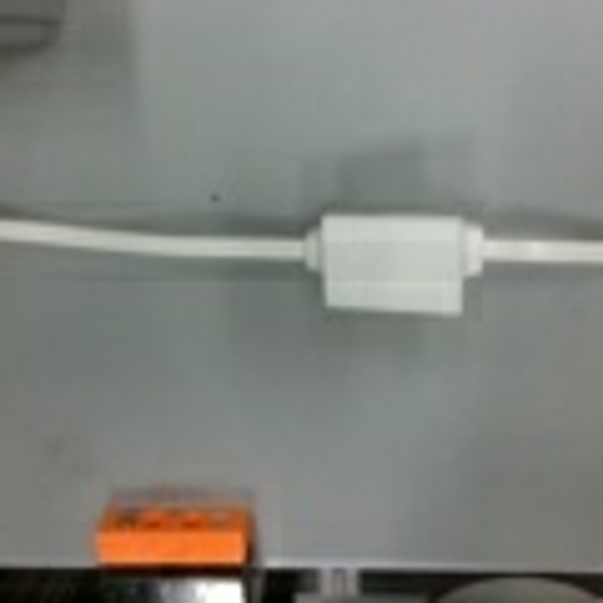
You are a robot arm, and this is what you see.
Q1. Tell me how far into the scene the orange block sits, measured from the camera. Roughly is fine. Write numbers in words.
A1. Two hundred eighty-eight millimetres.

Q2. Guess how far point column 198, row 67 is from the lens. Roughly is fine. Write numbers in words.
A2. Two hundred forty-eight millimetres.

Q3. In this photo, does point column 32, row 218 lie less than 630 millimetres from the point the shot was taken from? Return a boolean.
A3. True

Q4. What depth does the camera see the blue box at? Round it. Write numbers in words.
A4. Not in frame.

